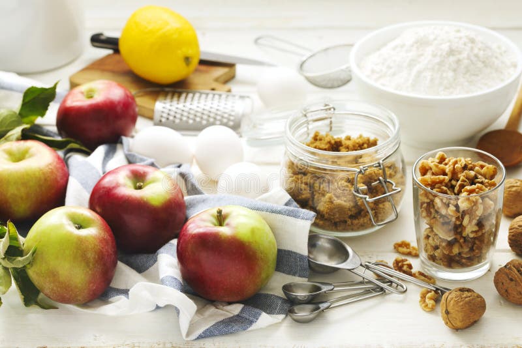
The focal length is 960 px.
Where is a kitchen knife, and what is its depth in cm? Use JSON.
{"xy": [203, 55], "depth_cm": 112.3}
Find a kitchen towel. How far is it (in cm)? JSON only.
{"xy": [162, 264], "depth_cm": 77.2}
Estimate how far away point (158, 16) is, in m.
1.03
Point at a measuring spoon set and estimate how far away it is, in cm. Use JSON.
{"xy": [349, 261], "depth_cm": 77.7}
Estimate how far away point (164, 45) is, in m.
1.03
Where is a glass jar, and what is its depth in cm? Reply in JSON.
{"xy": [345, 173], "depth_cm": 80.0}
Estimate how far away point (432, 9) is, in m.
1.28
